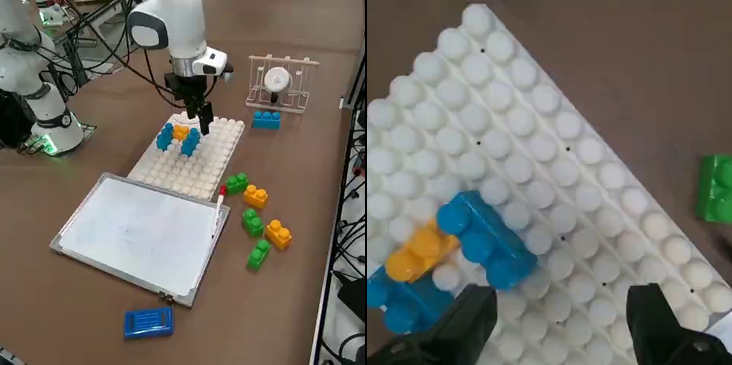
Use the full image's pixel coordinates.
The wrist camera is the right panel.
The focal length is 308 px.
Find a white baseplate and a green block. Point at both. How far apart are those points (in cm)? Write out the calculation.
White baseplate: pixel (558, 159), depth ≈ 29.3 cm
Green block: pixel (721, 187), depth ≈ 27.7 cm
Offset across the image ≈ 15.1 cm
Depth offset = 29.3 - 27.7 = 1.6 cm
Distance = √(offset across the image² + depth offset²) = √(15.1² + 1.6²) = 15.2 cm
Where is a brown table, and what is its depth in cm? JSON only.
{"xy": [660, 72], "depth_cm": 31.1}
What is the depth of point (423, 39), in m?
0.316
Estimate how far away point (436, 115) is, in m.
0.287
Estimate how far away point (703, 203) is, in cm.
29.9
